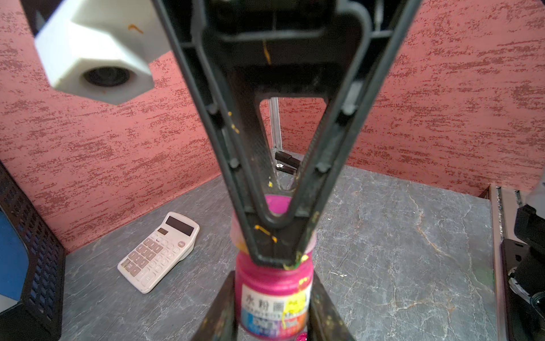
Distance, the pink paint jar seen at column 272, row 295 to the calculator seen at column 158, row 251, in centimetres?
43.4 cm
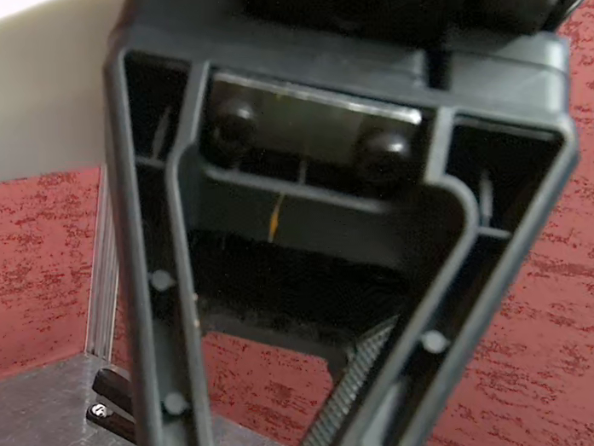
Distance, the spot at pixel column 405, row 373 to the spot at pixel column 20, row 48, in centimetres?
8.5 cm
